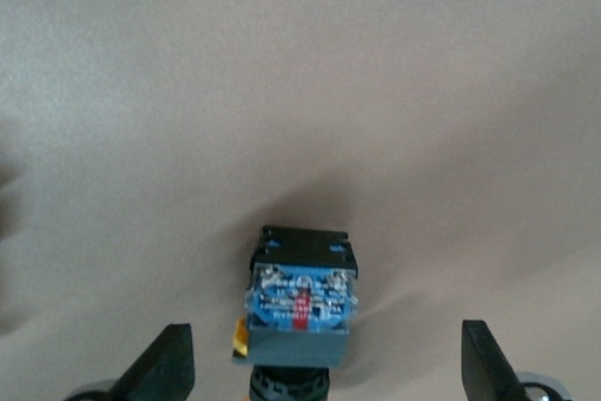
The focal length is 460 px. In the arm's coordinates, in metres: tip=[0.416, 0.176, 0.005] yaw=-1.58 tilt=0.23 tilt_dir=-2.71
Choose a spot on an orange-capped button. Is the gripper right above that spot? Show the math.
Orange-capped button: at (297, 296)
Where the gripper would land: (329, 332)
Error right in the picture ~ -0.010 m
Error up in the picture ~ 0.021 m
Picture right, in the arm's axes = (cos(yaw), sin(yaw)) = (cos(-1.58), sin(-1.58)) = (-0.009, -1.000)
Picture up, in the arm's axes = (-sin(yaw), cos(yaw)) = (1.000, -0.009)
Move = error right * picture right + error up * picture up = -0.010 * (-0.009, -1.000) + 0.021 * (1.000, -0.009) = (0.021, 0.010) m
New position = tip + move = (0.416, 0.176) + (0.021, 0.010) = (0.437, 0.186) m
Distance to move = sqrt(0.021**2 + 0.010**2) = 0.023 m
Lined up (within 0.02 m)? 0.023 >= 0.02, so no
